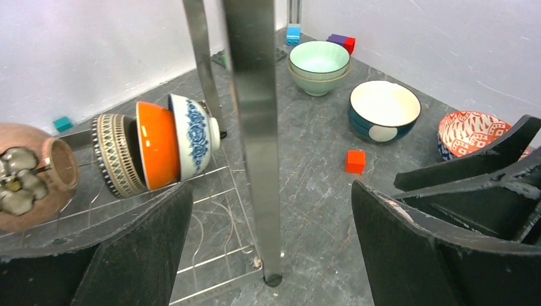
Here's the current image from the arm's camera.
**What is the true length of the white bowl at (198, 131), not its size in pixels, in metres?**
0.092 m

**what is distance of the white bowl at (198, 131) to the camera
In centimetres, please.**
33.1 cm

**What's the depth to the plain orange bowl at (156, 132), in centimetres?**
31.2 cm

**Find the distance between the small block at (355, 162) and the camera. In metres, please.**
0.416 m

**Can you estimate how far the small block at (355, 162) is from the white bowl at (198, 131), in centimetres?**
23.4 cm

